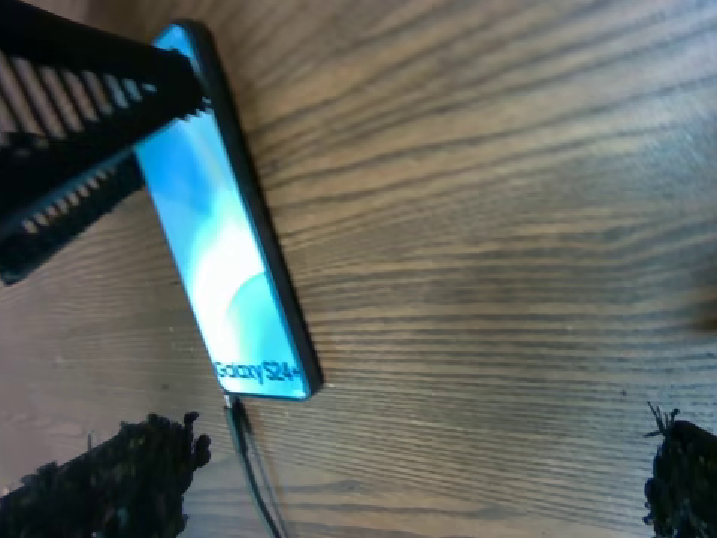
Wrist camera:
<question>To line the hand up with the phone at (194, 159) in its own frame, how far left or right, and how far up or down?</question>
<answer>left 3.8 inches and up 1.2 inches</answer>
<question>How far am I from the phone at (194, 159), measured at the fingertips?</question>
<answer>6.3 inches</answer>
